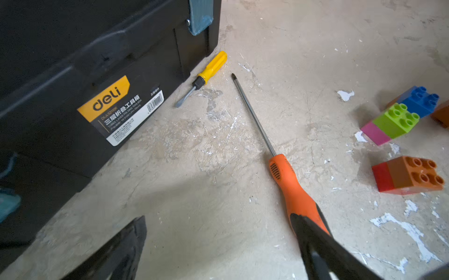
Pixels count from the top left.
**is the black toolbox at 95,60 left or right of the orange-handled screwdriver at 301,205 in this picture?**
left

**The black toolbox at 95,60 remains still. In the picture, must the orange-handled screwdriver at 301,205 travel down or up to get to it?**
up

